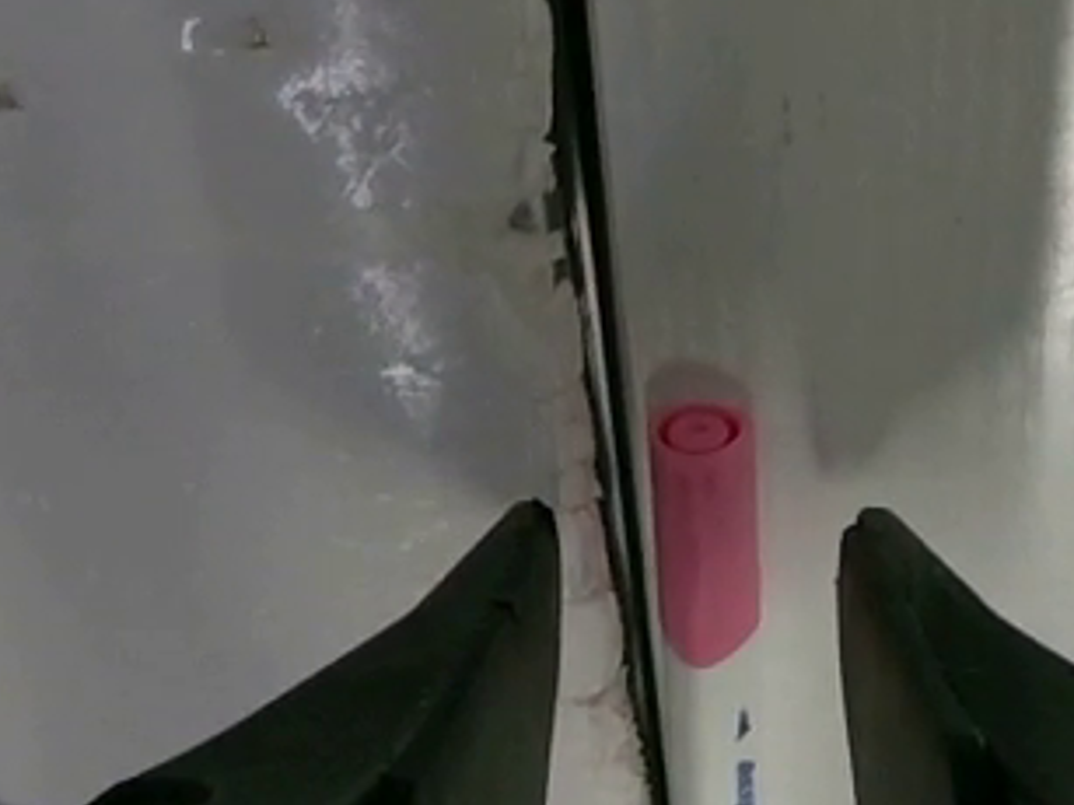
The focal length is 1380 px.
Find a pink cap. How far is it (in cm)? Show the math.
Position in the image: (704, 439)
Opposite edges: (655, 537), (756, 531)
Size in pixels = sqrt((756 - 655)^2 + (537 - 531)^2) = 101 px
Actual size: about 1.2 cm
Depth = focal length * actual size / size in pixels = 1380 * 1.2 / 101 = 16.4 cm
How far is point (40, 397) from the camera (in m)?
0.16
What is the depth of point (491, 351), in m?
0.15
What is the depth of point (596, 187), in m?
0.14
